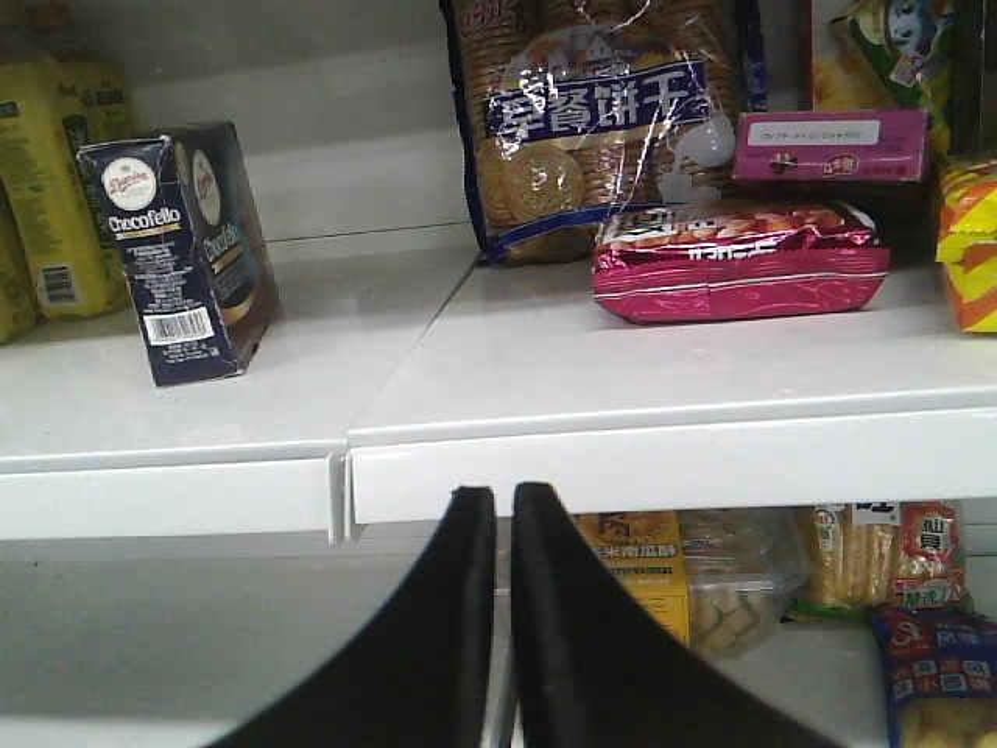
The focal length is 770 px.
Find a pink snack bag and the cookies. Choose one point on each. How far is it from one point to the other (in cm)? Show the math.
Pink snack bag: at (732, 257), depth ≈ 33.6 cm
Cookies: at (181, 246), depth ≈ 36.8 cm
Difference in the image plane ≈ 25.3 cm
Depth difference = 36.8 - 33.6 = 3.2 cm
Total distance = sqrt(difference in the image plane^2 + depth difference^2) = sqrt(25.3^2 + 3.2^2) = 25.5 cm
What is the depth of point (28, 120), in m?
0.513
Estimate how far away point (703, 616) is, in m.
0.541
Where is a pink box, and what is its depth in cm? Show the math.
Position in the image: (826, 147)
Edge pixels: (830, 112), (830, 179)
Span in the image = 179 - 112 = 67 px
Real span ≈ 3.3 cm
Distance from the camera = focal length * real span / span in the image = 770 * 3.3 / 67 = 37.9 cm
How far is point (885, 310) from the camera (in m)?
0.335
